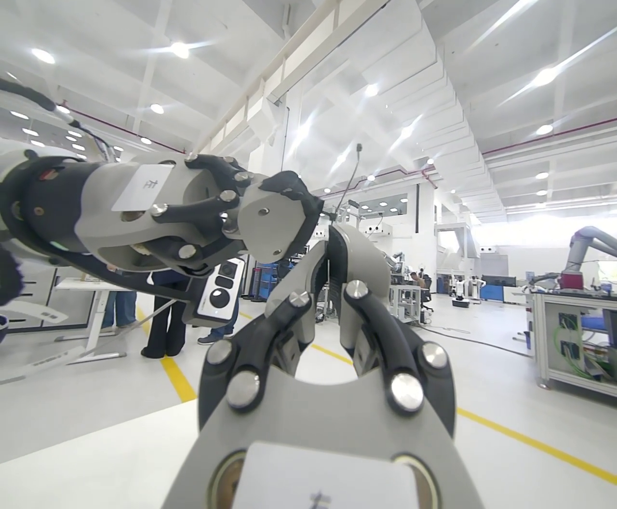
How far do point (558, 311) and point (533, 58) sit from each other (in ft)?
11.02

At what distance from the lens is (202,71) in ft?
11.89

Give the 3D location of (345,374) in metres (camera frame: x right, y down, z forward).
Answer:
(0.180, 1.304, 2.046)

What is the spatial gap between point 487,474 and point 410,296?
3.19m

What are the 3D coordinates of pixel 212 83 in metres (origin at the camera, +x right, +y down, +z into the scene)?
(-2.040, -2.754, 3.820)

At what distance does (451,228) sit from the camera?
6.36 m

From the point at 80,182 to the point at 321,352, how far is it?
2.77 metres

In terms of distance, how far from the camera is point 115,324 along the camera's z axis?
2.49 metres

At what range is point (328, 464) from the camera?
4.6 centimetres

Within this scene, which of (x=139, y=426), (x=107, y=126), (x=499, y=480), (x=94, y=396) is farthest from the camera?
(x=107, y=126)

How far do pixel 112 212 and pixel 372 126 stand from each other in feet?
14.51

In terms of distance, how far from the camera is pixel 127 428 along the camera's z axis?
37.6 centimetres

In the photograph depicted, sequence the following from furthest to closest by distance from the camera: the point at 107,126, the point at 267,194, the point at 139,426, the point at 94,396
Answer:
1. the point at 107,126
2. the point at 94,396
3. the point at 139,426
4. the point at 267,194

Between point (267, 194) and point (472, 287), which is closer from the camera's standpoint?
point (267, 194)

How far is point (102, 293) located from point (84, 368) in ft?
2.02

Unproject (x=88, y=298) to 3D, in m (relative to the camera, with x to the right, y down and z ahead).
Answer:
(-2.697, 0.676, 2.433)

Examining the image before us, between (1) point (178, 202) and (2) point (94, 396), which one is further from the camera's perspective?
(2) point (94, 396)

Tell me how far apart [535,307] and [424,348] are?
10.056 ft

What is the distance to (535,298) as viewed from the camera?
2.21 m

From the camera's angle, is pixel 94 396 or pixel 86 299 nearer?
pixel 94 396

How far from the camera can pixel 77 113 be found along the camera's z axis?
15.516ft

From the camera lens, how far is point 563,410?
5.460ft

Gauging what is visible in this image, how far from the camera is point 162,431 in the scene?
0.38m
